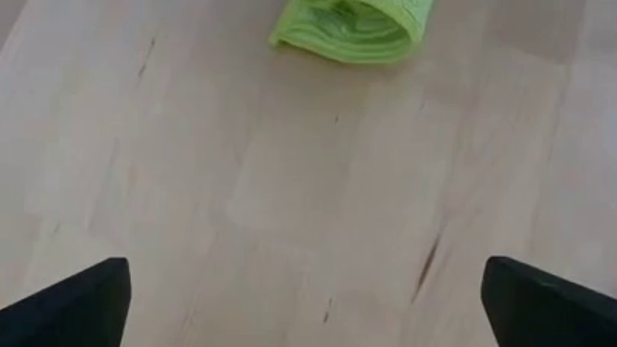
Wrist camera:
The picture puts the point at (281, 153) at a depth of 0.231 m.
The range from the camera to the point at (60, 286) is 0.083 m.
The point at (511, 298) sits 0.095 m from the camera.
